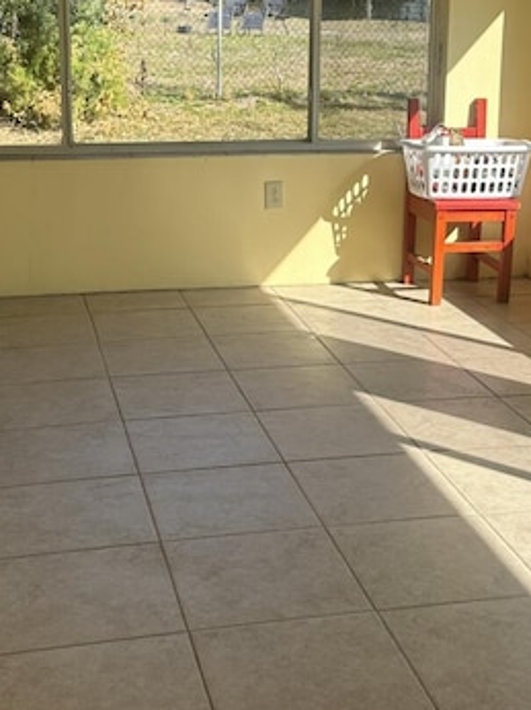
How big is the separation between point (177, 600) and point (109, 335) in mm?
2085

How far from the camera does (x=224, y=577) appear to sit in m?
2.95

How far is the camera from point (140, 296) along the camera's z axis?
17.4 ft

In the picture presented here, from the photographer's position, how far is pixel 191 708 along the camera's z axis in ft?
8.05

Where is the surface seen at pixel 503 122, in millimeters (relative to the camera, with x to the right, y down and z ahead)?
(1188, -1165, 5612)

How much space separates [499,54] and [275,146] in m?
1.20

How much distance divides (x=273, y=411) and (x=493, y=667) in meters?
1.56

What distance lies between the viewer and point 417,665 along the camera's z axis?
8.57 feet

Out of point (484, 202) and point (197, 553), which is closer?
point (197, 553)

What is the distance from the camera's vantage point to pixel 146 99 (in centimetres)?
516

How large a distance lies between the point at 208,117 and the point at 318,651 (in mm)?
3193

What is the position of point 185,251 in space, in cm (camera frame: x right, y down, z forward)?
(-38, -49, 536)

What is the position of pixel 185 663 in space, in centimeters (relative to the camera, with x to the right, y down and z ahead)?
(-18, 67, 260)

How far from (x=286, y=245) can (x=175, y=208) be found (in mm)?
581

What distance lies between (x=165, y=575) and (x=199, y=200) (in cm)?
267

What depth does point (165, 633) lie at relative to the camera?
8.91 feet

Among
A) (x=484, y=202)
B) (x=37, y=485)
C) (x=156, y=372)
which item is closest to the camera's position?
(x=37, y=485)

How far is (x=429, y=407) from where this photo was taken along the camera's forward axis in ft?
13.4

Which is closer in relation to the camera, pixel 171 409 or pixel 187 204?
pixel 171 409

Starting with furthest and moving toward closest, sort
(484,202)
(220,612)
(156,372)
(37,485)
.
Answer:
(484,202)
(156,372)
(37,485)
(220,612)

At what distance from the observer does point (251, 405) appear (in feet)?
13.4

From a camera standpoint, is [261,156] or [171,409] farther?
[261,156]

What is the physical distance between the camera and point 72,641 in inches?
105
